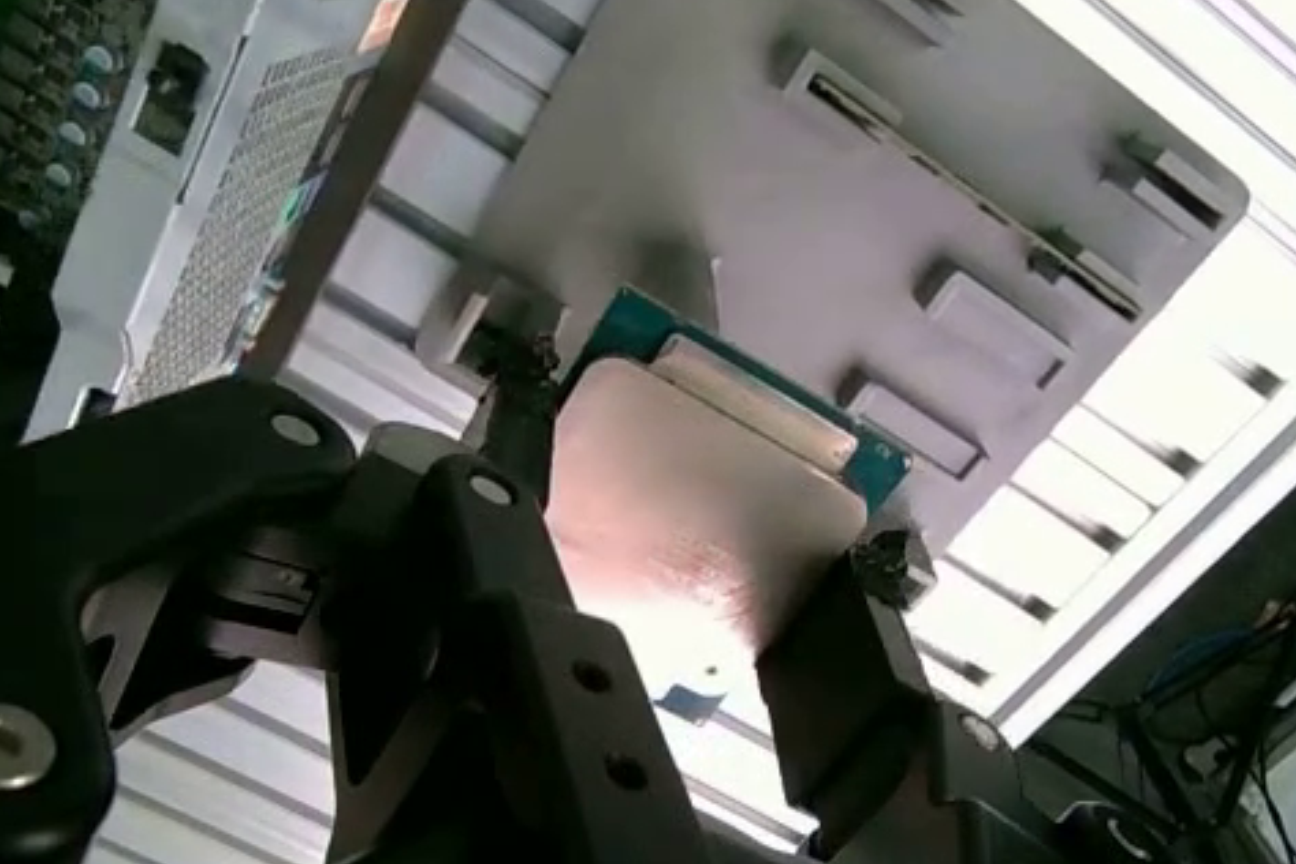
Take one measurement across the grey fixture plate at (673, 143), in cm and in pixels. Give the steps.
Actual size ≈ 21.6 cm
Opposite edges: (594, 21), (1075, 401)
Apparent size = √((1075 - 594)² + (401 - 21)²) = 613 px
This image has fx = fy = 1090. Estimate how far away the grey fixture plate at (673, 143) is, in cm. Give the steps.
Depth = focal length × actual size / apparent size = 1090 × 21.6 / 613 = 38.4 cm
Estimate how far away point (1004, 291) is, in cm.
38.1
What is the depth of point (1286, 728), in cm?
134.1
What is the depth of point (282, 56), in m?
0.232
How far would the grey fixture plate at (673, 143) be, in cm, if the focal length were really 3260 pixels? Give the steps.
Depth = focal length × actual size / apparent size = 3260 × 21.6 / 613 = 114.9 cm
